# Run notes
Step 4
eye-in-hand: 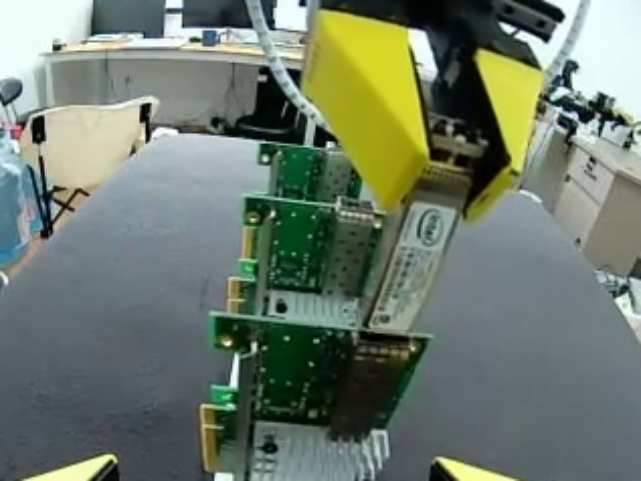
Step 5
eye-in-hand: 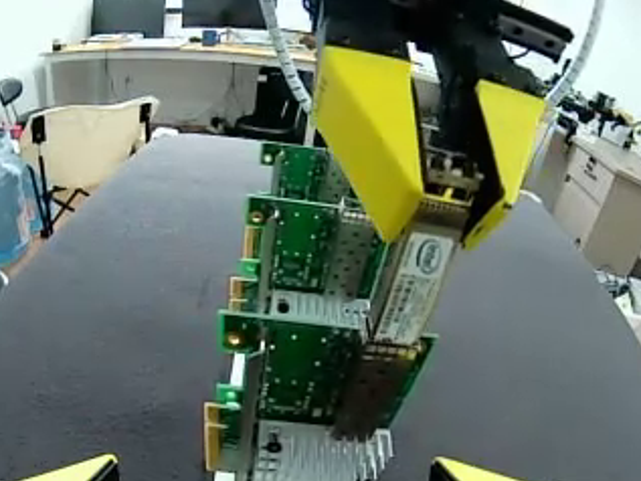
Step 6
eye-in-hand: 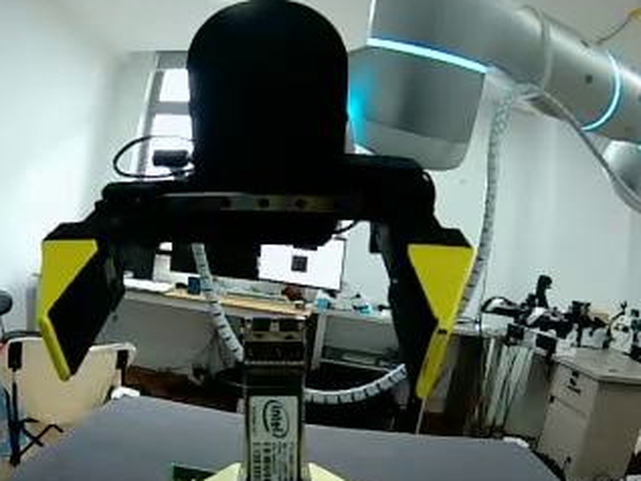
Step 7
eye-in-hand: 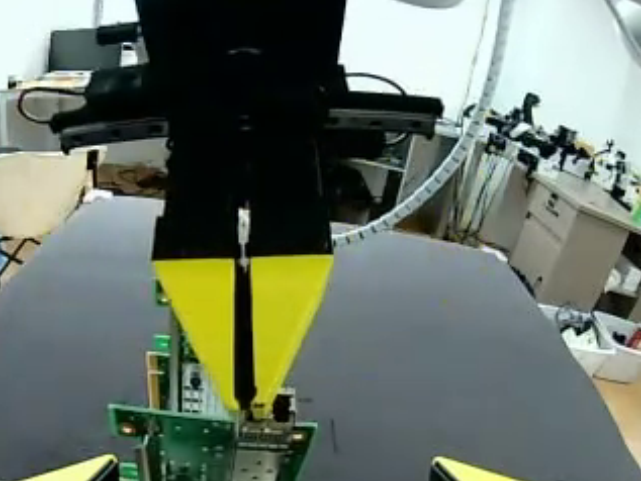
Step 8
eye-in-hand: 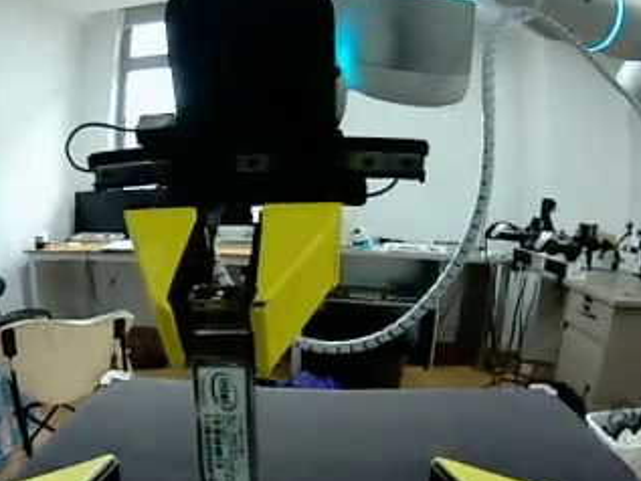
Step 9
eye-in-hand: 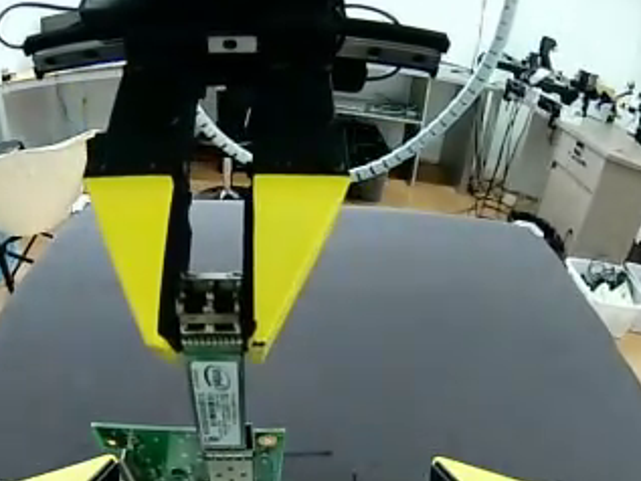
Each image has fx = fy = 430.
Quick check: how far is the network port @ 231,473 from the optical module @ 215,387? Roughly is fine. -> Straight line: 5 centimeters.
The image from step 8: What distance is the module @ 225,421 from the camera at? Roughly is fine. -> I'd estimate 9 centimeters.
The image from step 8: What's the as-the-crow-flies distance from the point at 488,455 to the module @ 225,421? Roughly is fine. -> ~43 centimeters
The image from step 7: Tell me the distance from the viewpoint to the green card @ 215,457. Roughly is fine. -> Its depth is about 12 centimeters.
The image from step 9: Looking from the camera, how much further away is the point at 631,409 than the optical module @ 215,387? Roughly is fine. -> The point at 631,409 is farther by 22 centimeters.
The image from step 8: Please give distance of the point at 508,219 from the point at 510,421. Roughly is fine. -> Roughly 259 centimeters in a straight line.
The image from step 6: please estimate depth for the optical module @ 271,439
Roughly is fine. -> I'd say 9 centimeters.
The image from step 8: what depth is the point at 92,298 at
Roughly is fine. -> I'd estimate 288 centimeters.
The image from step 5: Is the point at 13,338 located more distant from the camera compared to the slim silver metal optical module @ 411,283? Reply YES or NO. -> YES
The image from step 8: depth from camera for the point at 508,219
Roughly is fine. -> The camera is 281 centimeters from the point at 508,219.
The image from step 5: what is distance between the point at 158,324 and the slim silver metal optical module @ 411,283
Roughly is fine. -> I get 26 centimeters.
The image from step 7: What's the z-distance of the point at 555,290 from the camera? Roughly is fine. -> Its depth is about 181 centimeters.
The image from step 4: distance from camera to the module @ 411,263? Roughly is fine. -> I'd say 10 centimeters.
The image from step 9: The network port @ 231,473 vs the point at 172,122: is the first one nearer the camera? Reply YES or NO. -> NO
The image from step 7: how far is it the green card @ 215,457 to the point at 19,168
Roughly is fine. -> Somewhere around 133 centimeters.
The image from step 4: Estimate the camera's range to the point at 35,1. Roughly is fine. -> I'd say 194 centimeters.
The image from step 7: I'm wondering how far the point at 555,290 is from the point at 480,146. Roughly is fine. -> approx 106 centimeters
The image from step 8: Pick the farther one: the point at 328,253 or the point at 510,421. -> I think the point at 510,421.
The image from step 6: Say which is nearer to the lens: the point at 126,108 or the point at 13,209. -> The point at 13,209 is closest.
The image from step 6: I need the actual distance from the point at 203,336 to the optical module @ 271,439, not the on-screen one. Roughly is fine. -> Looks like 303 centimeters.
